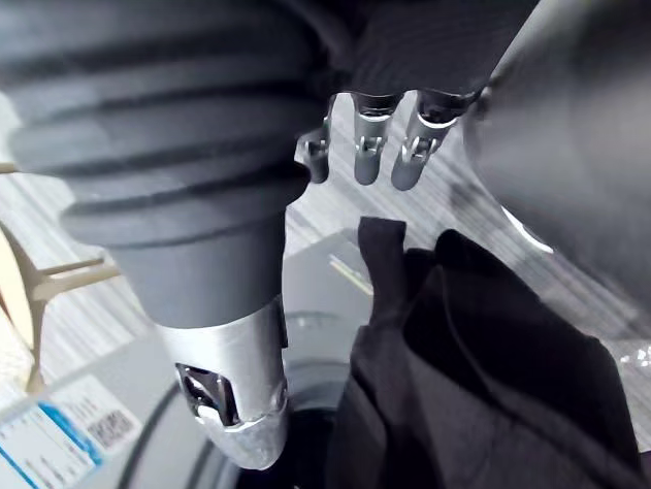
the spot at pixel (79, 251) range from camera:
104.1 cm
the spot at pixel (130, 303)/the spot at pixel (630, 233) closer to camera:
the spot at pixel (630, 233)
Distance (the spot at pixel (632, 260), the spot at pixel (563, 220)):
3.8 cm
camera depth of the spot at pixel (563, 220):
18.3 cm
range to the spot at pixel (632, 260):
15.4 cm
